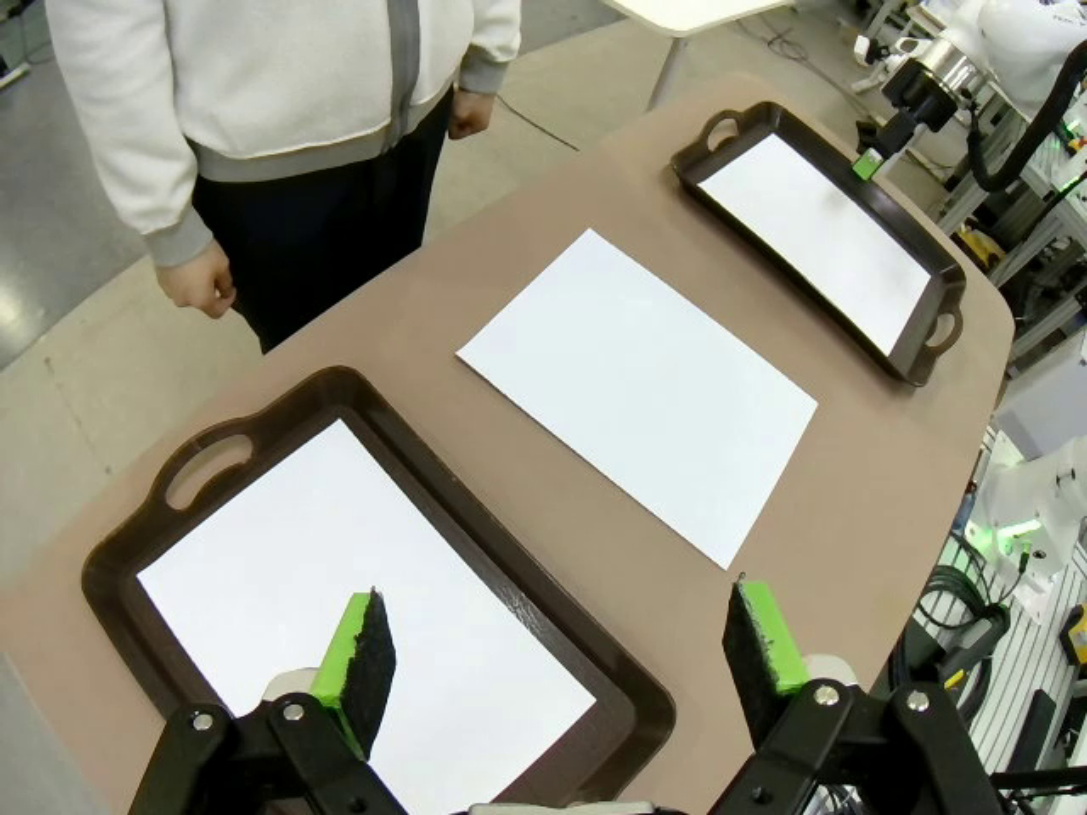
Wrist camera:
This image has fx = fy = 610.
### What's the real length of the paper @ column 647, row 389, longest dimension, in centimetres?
29.5 cm

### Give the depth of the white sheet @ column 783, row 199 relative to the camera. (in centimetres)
70.3 cm

